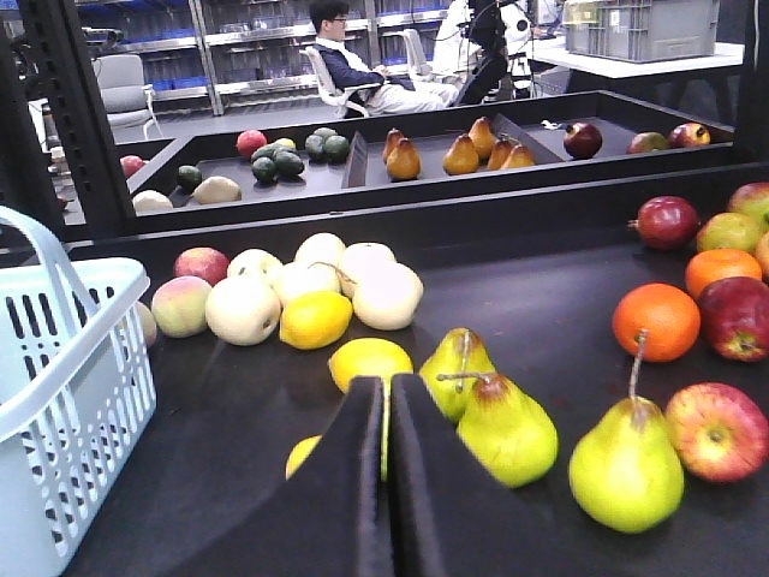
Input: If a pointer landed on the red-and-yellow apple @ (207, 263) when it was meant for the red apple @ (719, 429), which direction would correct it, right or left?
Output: right
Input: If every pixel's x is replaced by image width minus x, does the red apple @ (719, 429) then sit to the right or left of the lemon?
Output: left
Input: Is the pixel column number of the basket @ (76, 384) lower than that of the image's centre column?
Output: yes
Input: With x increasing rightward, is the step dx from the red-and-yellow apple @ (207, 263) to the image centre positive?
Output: yes
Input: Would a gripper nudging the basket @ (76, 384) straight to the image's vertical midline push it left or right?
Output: right
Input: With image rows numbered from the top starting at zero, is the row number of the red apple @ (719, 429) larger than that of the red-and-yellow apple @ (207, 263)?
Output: yes
